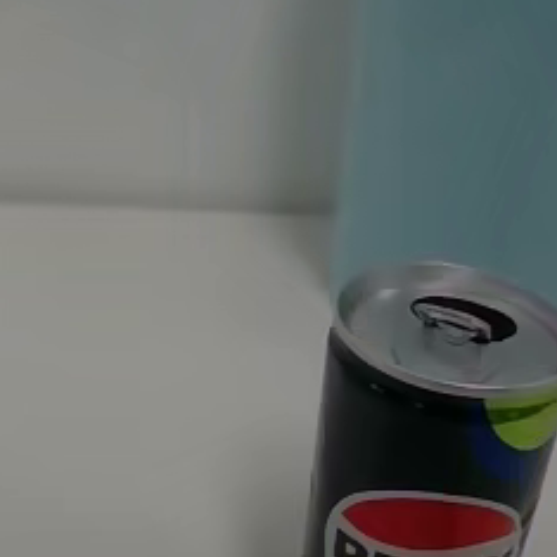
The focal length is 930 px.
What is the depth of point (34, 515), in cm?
28.1
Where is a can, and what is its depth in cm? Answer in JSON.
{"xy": [439, 420], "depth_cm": 17.9}
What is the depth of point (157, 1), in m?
0.42
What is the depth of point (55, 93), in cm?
43.6
